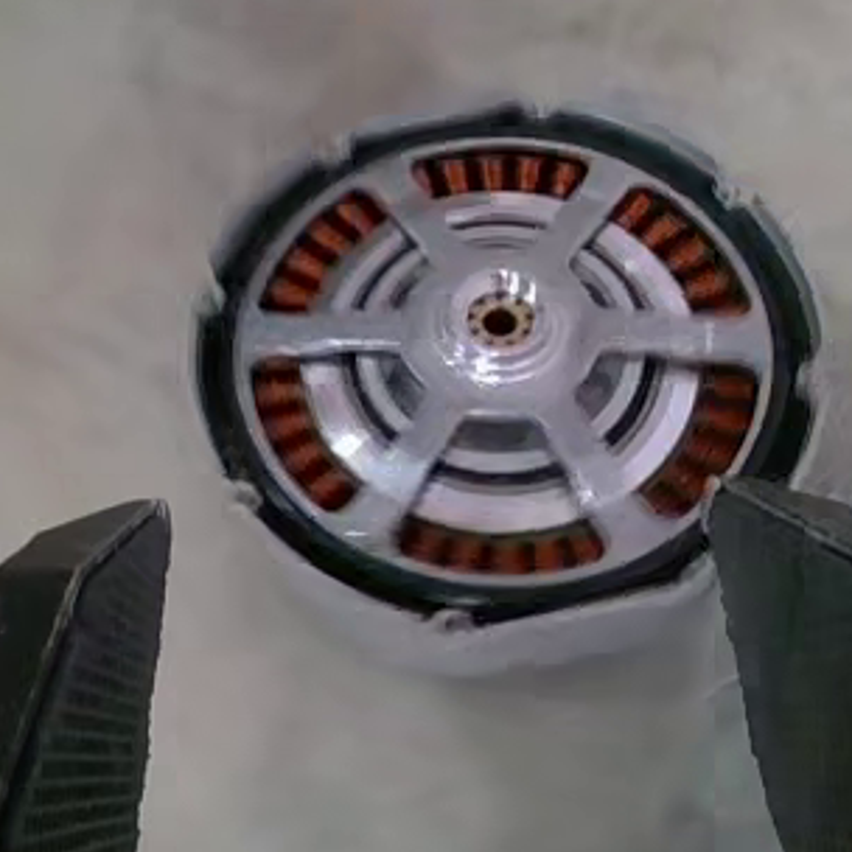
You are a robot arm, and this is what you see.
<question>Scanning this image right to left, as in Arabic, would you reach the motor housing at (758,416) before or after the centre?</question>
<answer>before</answer>
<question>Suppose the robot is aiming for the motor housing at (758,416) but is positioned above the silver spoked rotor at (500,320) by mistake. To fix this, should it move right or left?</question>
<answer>right</answer>
